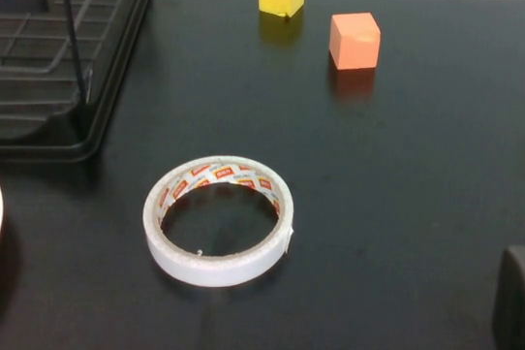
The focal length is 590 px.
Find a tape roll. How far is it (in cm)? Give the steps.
Location: (192, 269)
Edge pixels: (143, 221), (292, 221)
Size in the image = 292 - 143 = 149 px
Actual size ≈ 9.1 cm
Distance from the camera = focal length × actual size / size in the image = 590 × 9.1 / 149 = 36.0 cm
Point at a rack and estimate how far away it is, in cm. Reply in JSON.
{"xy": [78, 66], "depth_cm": 42.3}
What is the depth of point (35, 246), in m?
0.371
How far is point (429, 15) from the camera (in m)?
0.639
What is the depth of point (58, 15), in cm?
55.9
